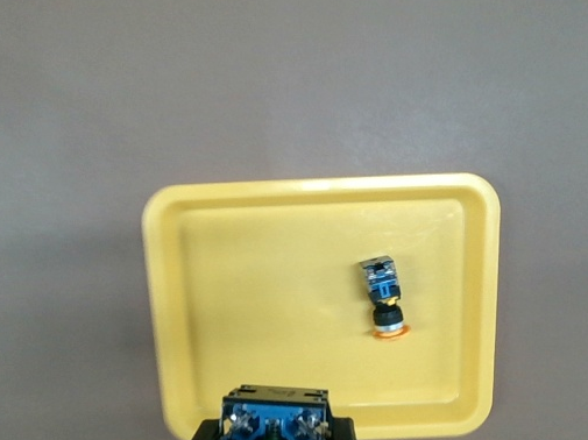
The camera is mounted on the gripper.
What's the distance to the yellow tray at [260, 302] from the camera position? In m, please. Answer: about 0.461 m
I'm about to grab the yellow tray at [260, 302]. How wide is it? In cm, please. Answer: about 21.9 cm
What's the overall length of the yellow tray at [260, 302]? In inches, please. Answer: about 13.1 in
